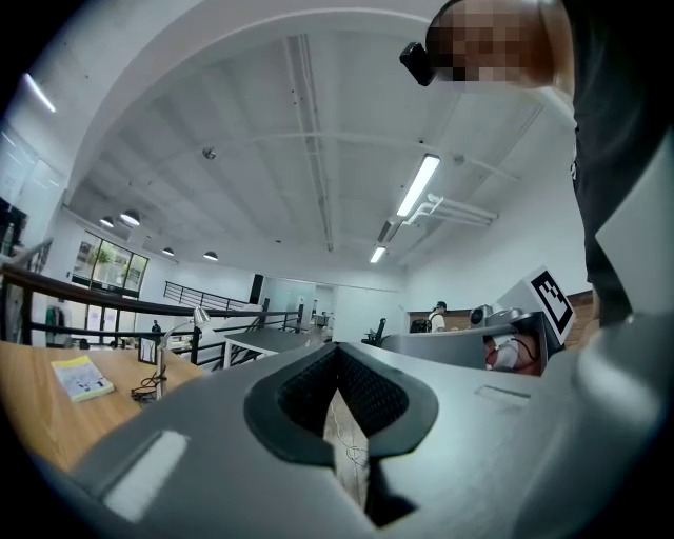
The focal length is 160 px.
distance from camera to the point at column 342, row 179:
107.2 in
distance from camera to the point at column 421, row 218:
103.0 in
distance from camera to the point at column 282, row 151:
92.0 in
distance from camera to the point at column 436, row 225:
124.5 in
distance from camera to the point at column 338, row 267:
229.2 in
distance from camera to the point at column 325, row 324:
231.2 in
